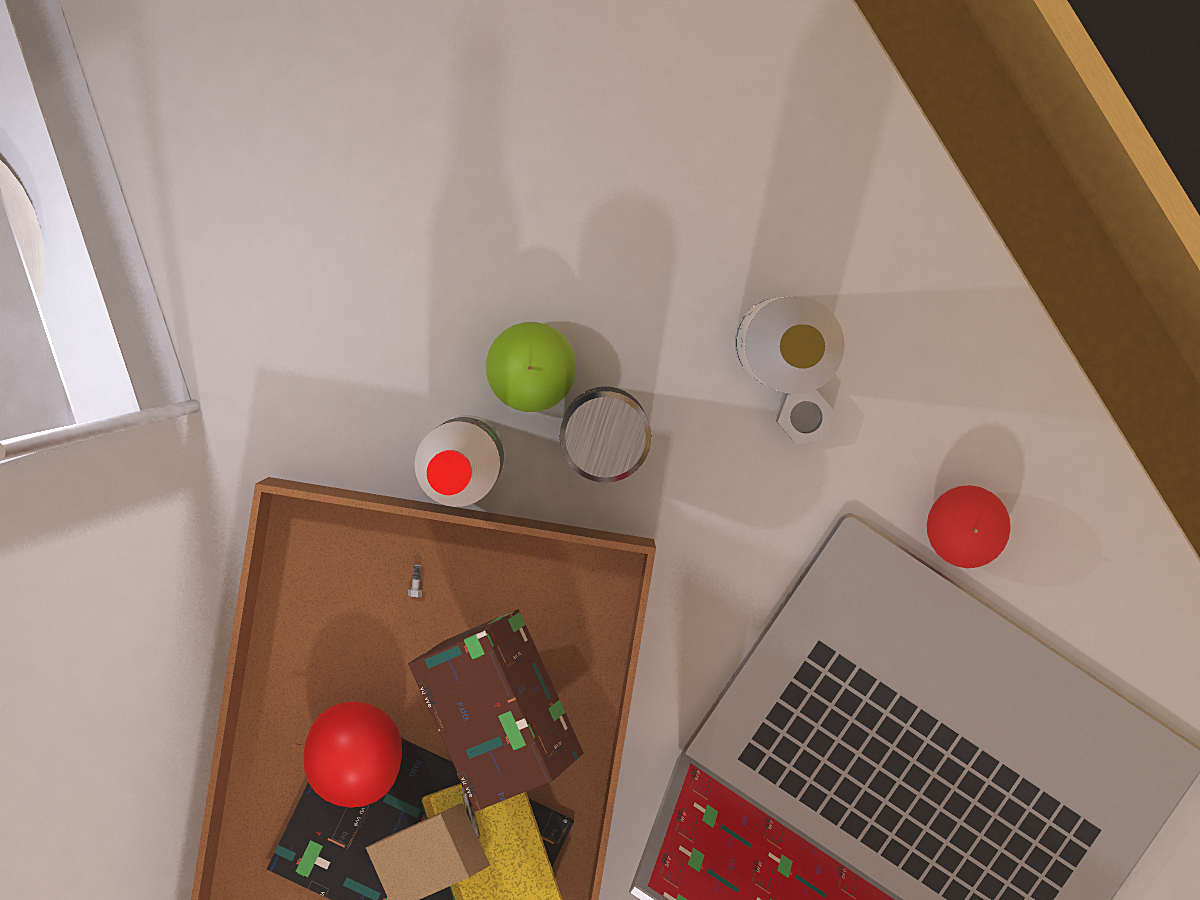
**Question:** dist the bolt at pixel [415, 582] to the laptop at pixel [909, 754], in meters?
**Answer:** 0.40 m.

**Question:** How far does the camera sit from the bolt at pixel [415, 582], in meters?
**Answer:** 1.92 m.

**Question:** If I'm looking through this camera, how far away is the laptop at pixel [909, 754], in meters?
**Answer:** 1.92 m.

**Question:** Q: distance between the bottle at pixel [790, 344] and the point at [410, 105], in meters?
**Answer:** 0.40 m.

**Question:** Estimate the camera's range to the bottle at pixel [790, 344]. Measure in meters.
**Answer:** 1.70 m.

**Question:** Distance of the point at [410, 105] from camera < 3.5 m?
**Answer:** Yep.

